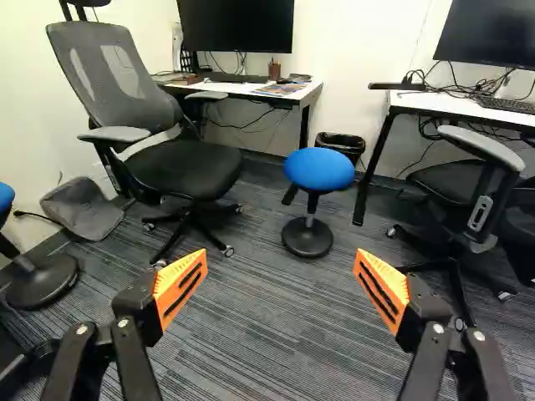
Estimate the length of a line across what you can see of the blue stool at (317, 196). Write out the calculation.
True size: about 59.0 cm
Endpoints: (315, 257), (320, 147)
Size in pixels = sqrt((320 - 315)^2 + (257 - 147)^2) = 110 px
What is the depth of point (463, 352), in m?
0.095
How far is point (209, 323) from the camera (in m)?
0.911
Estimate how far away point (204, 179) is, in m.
0.859
